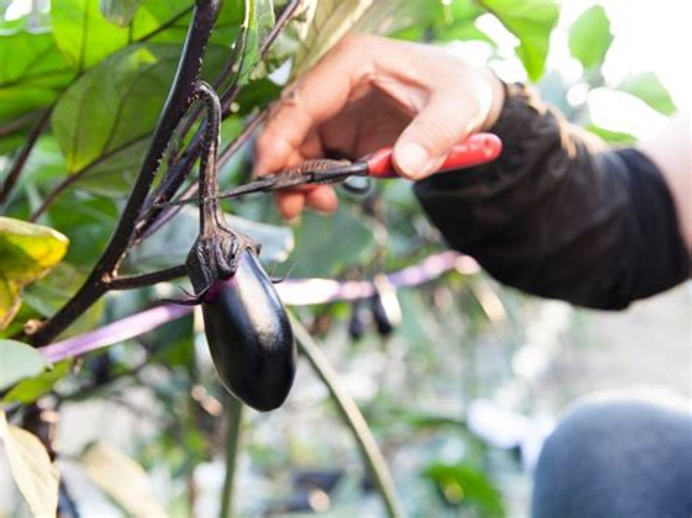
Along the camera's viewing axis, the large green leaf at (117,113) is 75 centimeters out.
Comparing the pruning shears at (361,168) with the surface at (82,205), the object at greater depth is the surface at (82,205).
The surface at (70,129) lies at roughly 76 centimeters from the camera.
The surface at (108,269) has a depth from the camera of 65 centimeters.
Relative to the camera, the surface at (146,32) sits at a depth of 74 centimeters.
